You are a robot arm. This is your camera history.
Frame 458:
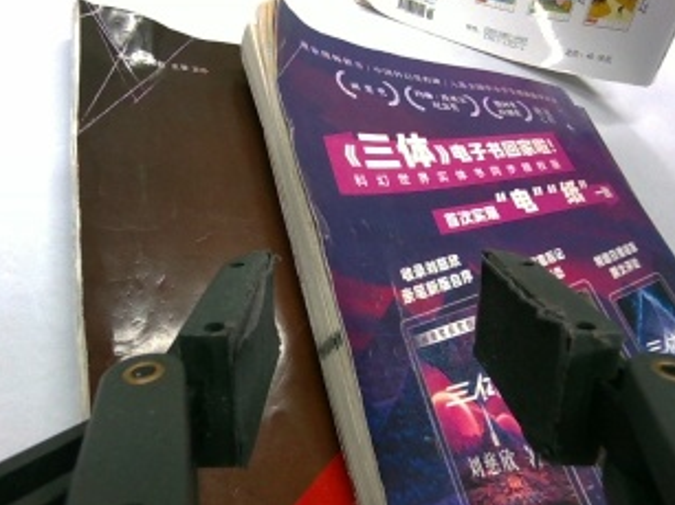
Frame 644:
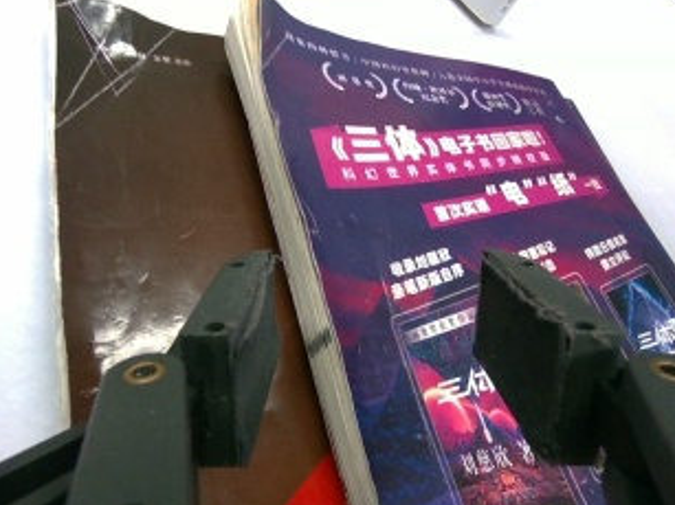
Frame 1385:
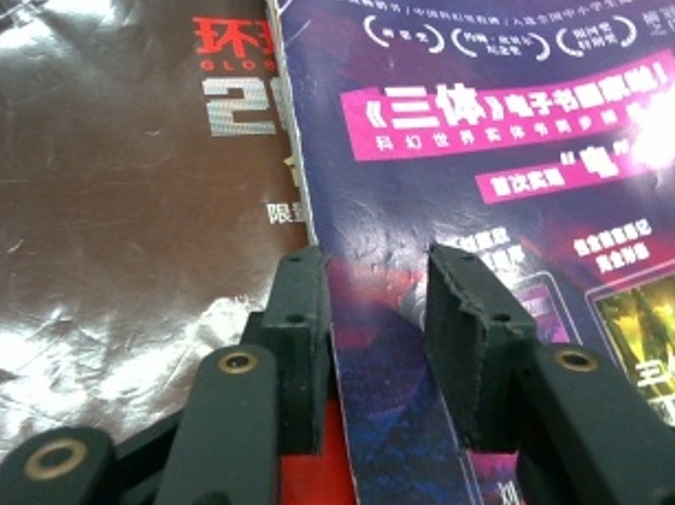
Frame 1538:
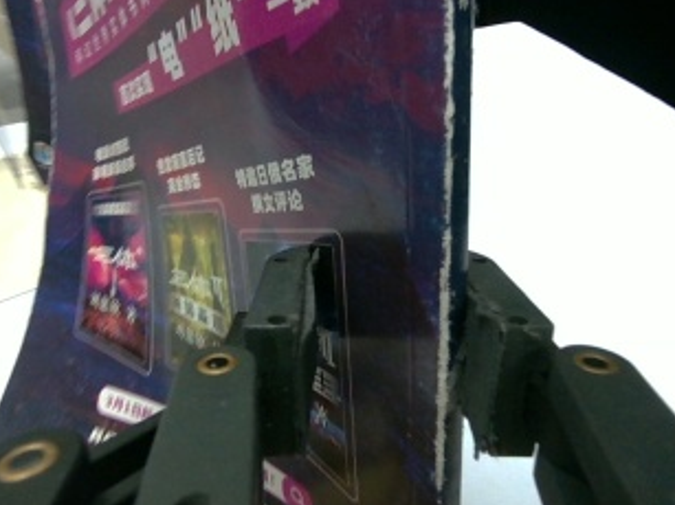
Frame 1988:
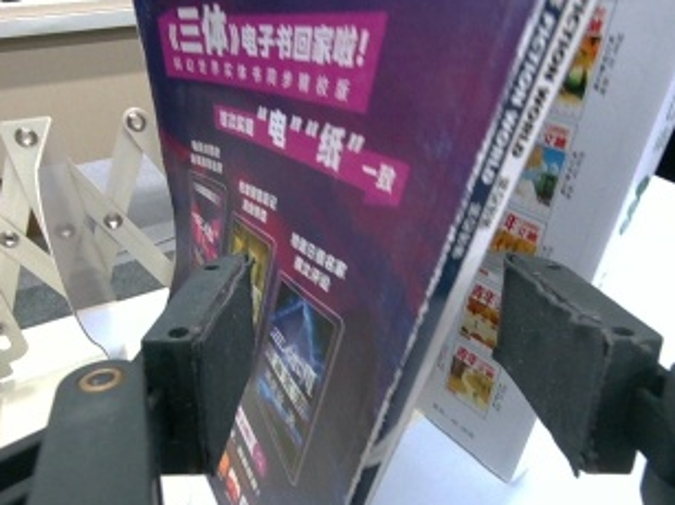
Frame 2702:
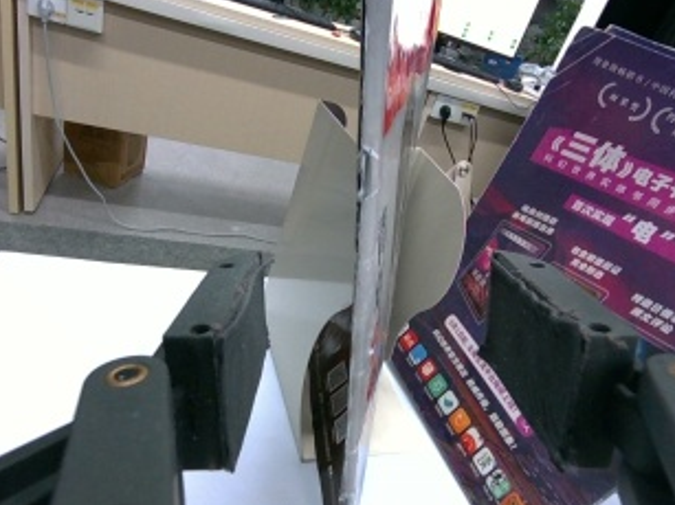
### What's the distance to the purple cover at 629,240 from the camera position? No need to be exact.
26 cm

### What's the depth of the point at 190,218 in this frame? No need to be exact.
178 cm

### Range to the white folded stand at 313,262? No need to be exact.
29 cm

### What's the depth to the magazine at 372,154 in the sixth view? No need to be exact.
12 cm

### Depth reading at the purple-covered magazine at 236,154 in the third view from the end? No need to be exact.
14 cm

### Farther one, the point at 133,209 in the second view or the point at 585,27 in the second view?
the point at 585,27 in the second view

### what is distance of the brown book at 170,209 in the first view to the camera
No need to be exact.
15 cm

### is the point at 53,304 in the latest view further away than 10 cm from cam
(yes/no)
yes

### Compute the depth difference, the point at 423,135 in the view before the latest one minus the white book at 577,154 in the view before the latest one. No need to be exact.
-5 cm

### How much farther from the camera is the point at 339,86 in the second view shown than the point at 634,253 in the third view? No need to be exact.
5 cm

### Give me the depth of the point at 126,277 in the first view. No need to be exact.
13 cm

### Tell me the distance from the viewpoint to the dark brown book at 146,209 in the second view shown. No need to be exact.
14 cm

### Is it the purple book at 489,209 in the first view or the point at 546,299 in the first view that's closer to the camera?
the point at 546,299 in the first view

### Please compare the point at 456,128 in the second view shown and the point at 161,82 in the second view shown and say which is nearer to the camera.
the point at 161,82 in the second view shown

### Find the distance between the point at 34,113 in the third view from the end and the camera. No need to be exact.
30 cm

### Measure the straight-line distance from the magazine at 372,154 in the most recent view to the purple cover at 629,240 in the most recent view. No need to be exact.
21 cm

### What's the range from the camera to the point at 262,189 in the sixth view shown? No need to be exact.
219 cm

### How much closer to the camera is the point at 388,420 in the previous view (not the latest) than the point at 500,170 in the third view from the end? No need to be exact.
24 cm

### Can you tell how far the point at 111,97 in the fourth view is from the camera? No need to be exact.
20 cm

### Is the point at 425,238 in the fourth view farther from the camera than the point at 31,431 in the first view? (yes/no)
no

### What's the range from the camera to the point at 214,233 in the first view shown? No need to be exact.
15 cm

